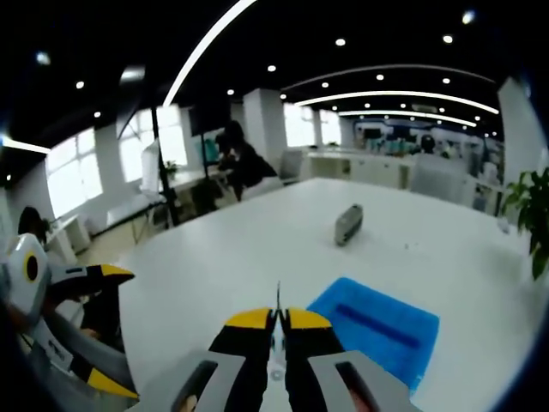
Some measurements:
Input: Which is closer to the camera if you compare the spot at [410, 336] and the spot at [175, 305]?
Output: the spot at [410, 336]
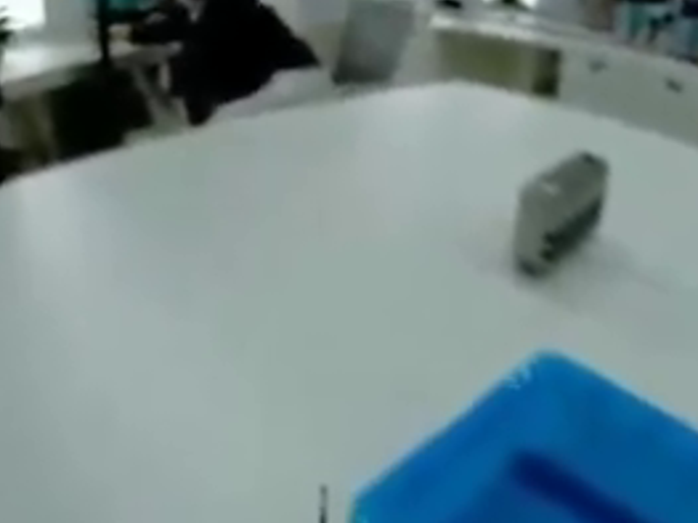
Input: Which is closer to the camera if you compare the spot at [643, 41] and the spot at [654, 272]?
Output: the spot at [654, 272]
